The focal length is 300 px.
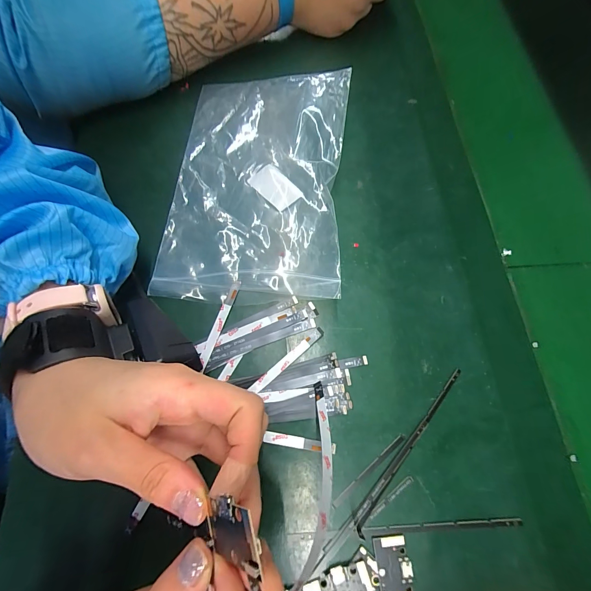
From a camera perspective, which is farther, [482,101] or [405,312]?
[482,101]

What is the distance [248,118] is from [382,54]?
185mm

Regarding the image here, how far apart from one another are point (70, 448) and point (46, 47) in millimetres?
329

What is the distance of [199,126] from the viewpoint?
0.313 meters

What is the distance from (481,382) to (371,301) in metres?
0.100

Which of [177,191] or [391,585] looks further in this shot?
[177,191]

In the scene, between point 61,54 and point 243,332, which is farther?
point 61,54

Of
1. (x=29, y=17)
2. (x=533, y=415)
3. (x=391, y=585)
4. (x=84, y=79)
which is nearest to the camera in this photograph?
(x=391, y=585)

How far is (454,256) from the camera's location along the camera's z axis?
261mm

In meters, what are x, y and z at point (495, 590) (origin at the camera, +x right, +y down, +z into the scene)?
(0.129, 0.190, 0.197)

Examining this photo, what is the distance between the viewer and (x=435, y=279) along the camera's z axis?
254 mm

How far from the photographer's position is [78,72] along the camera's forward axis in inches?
11.03

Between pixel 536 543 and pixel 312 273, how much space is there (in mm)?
233

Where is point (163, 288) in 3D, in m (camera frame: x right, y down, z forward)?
(-0.109, -0.006, 0.249)

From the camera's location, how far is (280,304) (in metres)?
0.248

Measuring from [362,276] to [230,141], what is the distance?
0.194 metres

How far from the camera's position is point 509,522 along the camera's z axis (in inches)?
8.07

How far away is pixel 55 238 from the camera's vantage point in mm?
184

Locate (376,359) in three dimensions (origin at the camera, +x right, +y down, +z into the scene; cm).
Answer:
(6.3, 4.9, 23.5)

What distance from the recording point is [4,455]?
0.922 feet

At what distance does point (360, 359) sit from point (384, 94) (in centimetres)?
28.9

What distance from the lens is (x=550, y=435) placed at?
0.219 metres

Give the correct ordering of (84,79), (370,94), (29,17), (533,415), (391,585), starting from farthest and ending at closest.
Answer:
(370,94), (84,79), (29,17), (533,415), (391,585)
